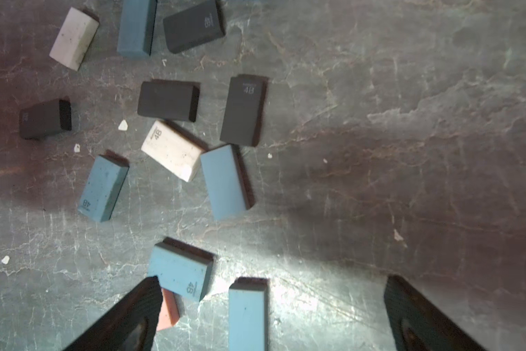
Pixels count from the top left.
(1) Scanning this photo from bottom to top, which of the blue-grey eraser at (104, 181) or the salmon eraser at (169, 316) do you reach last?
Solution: The blue-grey eraser
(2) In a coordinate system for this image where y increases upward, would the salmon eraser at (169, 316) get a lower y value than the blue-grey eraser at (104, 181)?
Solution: Yes
